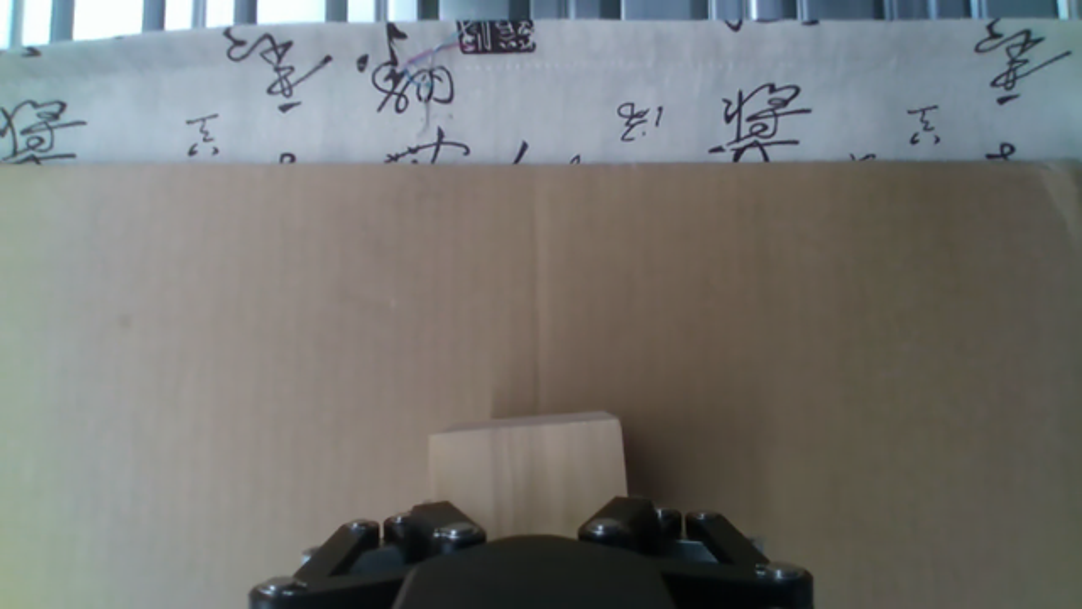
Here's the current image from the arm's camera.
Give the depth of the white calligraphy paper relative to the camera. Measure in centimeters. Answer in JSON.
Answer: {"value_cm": 32.4}
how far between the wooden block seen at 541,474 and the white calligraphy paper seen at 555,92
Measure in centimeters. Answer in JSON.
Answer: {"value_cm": 18.7}
